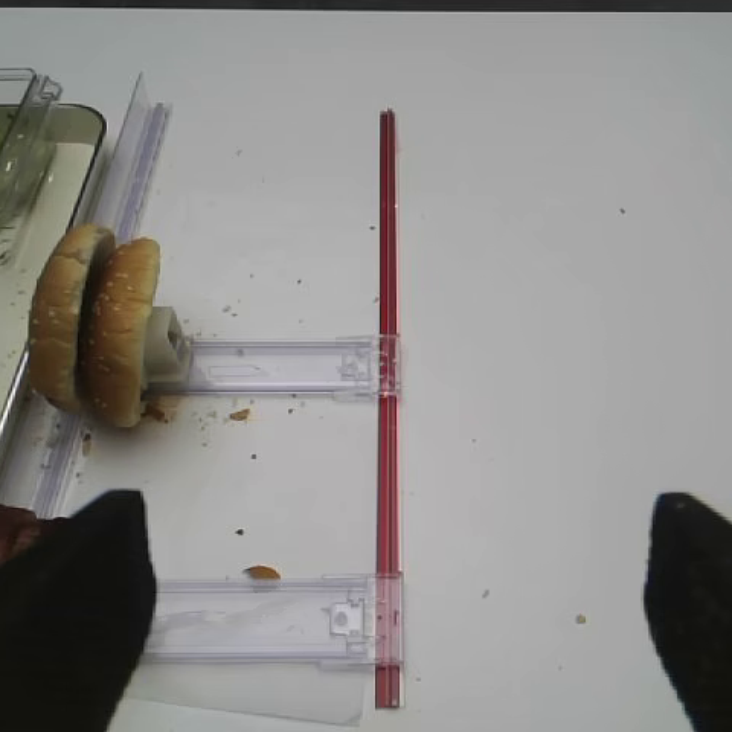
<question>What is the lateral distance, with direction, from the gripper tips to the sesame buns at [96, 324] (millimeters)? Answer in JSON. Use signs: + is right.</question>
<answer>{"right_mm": -132}</answer>
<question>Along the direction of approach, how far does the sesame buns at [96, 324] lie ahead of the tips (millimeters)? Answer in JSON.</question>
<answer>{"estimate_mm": 212}</answer>
